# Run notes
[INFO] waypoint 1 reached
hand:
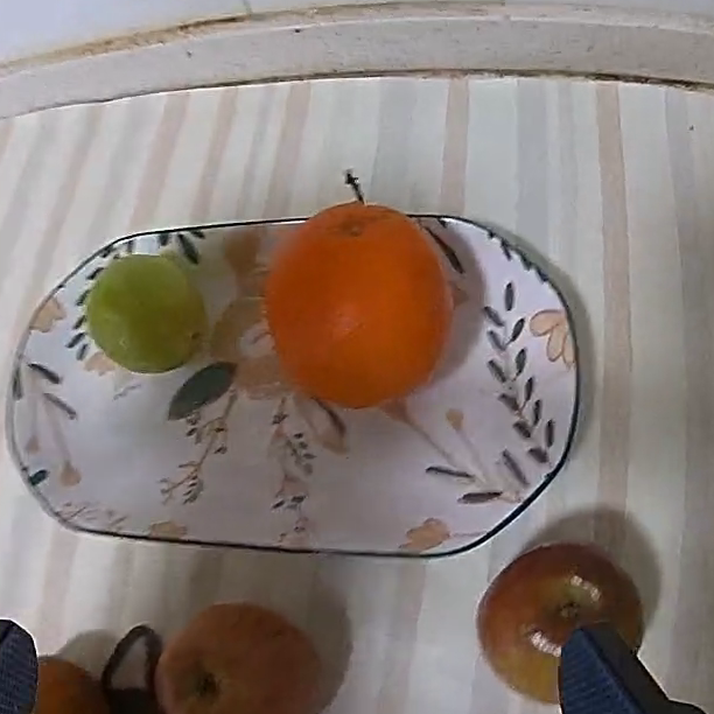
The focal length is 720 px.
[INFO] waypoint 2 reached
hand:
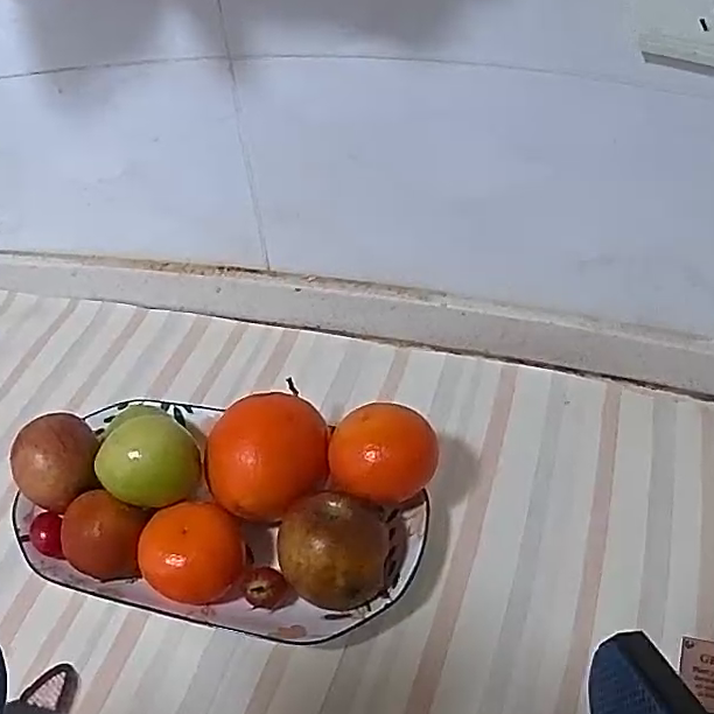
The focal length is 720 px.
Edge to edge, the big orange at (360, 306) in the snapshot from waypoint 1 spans 0.072 m.
